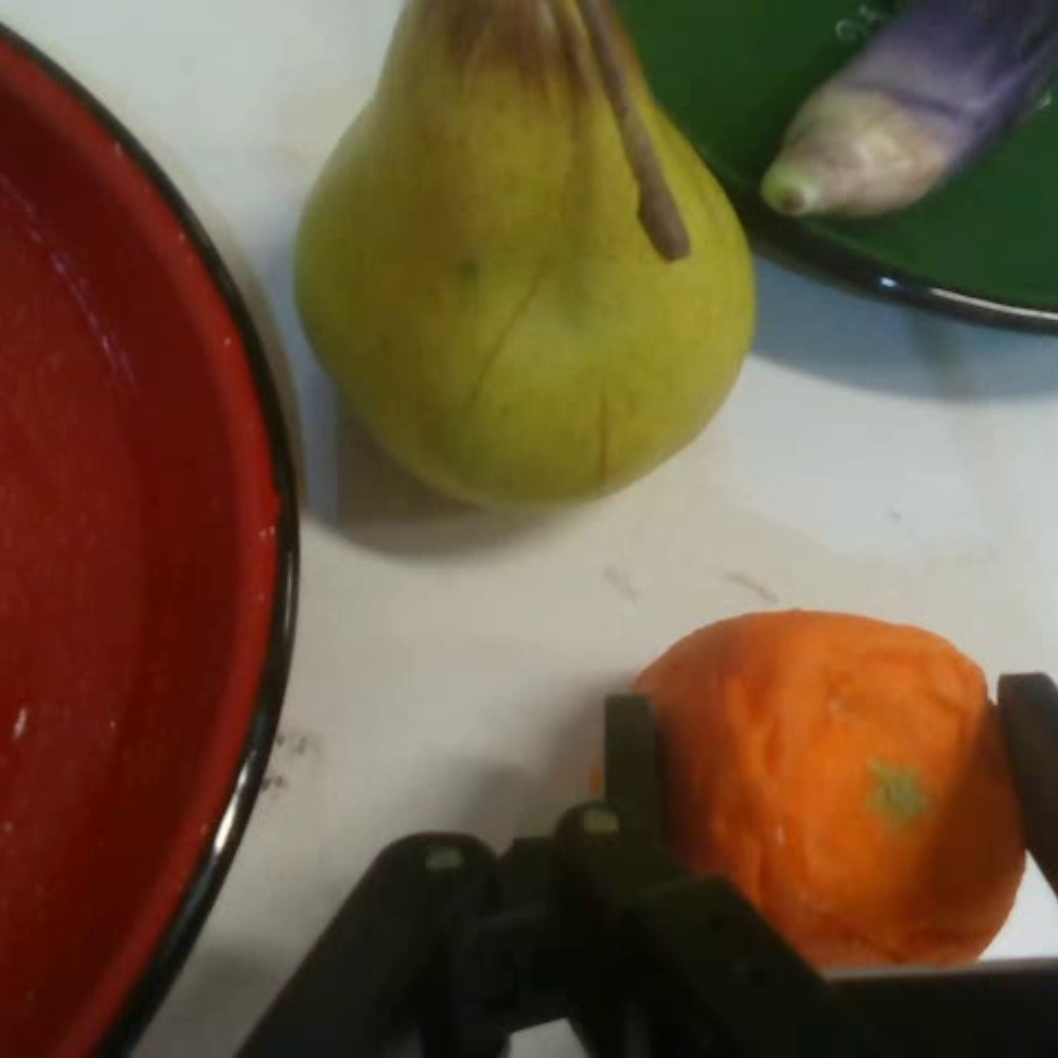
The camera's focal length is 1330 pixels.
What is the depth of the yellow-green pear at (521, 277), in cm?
19.7
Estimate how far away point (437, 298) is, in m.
0.19
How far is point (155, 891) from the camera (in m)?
0.17
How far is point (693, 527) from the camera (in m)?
0.25
